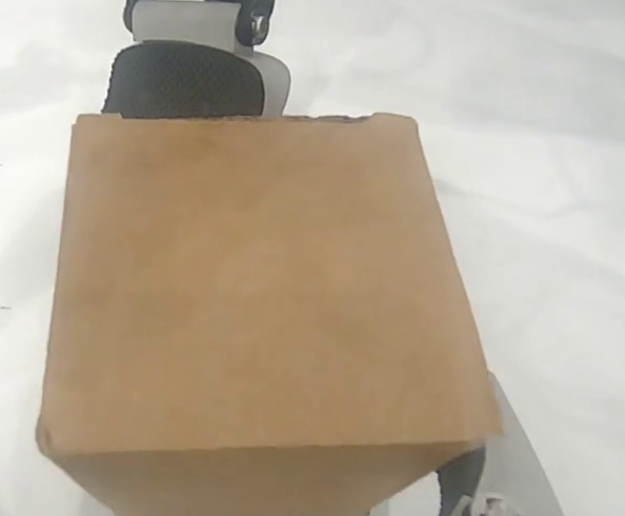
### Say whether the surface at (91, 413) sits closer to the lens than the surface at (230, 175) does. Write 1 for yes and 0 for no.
1

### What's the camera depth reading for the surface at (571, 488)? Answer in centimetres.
17.1

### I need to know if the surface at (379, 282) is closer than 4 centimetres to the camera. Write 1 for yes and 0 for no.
0

